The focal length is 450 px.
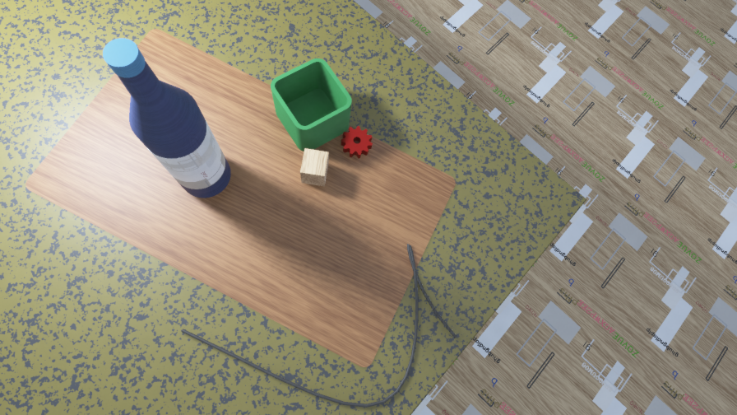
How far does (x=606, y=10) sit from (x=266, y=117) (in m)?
1.490

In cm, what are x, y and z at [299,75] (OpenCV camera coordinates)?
(-10.4, -20.0, 68.0)

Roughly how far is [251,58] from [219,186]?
24.0cm

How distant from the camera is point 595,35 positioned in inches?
62.72

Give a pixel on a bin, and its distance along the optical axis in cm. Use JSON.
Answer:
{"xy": [312, 103], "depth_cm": 73.5}

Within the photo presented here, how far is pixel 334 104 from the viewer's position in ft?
2.395

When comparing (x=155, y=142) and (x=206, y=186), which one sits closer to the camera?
(x=155, y=142)

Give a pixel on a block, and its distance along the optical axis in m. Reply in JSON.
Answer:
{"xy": [314, 167], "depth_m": 0.658}

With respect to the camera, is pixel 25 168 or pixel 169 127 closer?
pixel 169 127

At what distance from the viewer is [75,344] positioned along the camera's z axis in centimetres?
60.1

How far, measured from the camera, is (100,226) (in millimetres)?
648

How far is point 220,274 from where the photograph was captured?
645 millimetres

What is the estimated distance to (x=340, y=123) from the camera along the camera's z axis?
68.5 centimetres

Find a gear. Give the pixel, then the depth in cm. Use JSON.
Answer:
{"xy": [359, 137], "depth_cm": 71.4}

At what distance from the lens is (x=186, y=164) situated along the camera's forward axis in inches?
21.81

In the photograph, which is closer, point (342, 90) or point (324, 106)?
point (342, 90)

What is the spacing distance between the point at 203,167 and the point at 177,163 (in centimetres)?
4.2

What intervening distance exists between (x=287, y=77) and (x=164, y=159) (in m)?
0.225

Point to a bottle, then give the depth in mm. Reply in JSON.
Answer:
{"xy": [169, 123], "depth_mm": 482}

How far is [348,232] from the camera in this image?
681mm

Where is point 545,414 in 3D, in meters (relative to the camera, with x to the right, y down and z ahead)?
(0.476, 0.556, 1.204)
